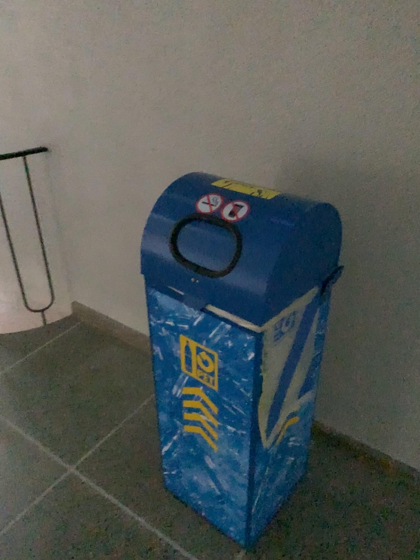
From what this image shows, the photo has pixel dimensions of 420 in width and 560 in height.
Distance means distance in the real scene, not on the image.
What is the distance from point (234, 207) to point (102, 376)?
1.36 m

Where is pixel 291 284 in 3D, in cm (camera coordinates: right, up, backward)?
(19, -2, -108)

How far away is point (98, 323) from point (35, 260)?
58 centimetres

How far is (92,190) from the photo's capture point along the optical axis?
207cm

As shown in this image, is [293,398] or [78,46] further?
[78,46]

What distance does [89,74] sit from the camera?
1.78 meters

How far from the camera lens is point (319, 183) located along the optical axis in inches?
55.5

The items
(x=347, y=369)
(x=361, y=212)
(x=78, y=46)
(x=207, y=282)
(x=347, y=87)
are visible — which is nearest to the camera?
(x=207, y=282)

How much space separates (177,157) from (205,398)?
2.90ft

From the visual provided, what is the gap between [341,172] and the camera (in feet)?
4.43

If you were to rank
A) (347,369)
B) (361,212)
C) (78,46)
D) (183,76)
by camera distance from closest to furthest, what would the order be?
(361,212)
(183,76)
(347,369)
(78,46)

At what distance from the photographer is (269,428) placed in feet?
4.23

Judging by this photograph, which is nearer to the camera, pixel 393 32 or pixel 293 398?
pixel 393 32

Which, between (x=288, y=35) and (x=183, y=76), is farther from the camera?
(x=183, y=76)

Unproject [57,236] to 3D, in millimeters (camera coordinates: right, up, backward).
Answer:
(-803, 199, -2451)

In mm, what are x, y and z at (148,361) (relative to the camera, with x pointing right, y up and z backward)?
(-290, -418, -2230)

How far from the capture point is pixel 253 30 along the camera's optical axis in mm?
1327

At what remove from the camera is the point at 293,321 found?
116 centimetres

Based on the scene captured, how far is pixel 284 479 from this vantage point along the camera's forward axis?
1.54 m

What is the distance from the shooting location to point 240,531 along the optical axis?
4.65 feet

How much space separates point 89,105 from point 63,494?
1.46 m

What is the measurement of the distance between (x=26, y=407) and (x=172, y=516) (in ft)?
2.68

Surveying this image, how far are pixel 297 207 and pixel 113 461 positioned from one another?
4.07 ft
